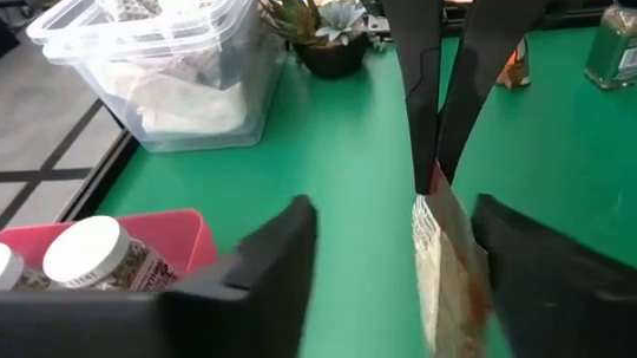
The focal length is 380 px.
- Approaching the small plant at x=324, y=33 to sweep it apart from the packet at x=445, y=264: come at it from the left or right, in camera terms?
- Right
- If this photo were printed on clear film and viewed from the back, would the packet at x=445, y=264 be on the right or left of the small plant at x=324, y=33?
- Left
